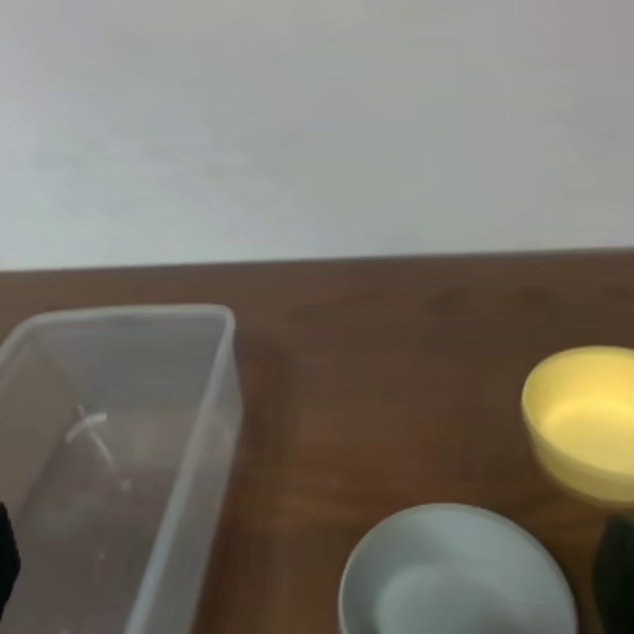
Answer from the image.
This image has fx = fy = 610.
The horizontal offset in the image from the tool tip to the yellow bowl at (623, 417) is 23.8 cm to the right.
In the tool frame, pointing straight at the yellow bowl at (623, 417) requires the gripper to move down.
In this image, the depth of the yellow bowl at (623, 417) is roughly 44.1 cm.
